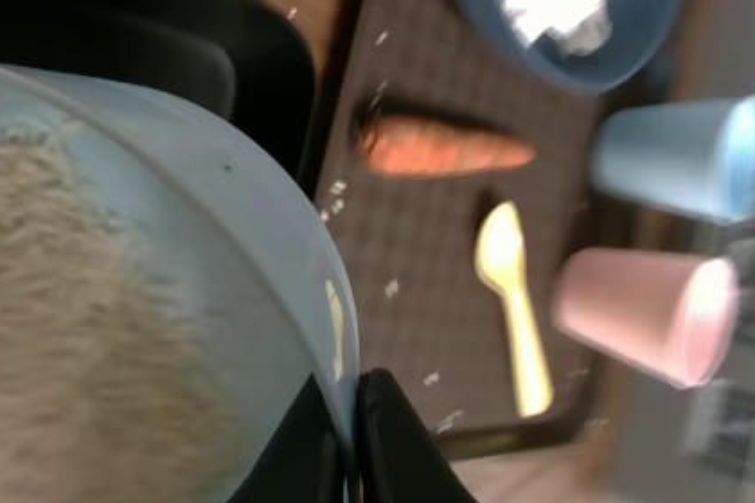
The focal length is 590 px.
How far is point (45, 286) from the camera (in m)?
0.119
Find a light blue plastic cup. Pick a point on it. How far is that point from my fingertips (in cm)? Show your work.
Where the fingertips would meet: pixel (338, 397), depth ≈ 9.5 cm
Light blue plastic cup: pixel (685, 153), depth ≈ 34.4 cm
Forward = object depth - fingertip depth = 34.4 - 9.5 = 24.9 cm
Right of the fingertips ≈ 20.3 cm
Down from the fingertips ≈ -5.6 cm
Distance = √(forward² + right² + down²) = √(24.9² + 20.3² + (-5.6)²) = 32.6 cm
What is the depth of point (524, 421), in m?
0.384
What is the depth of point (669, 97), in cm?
45.6
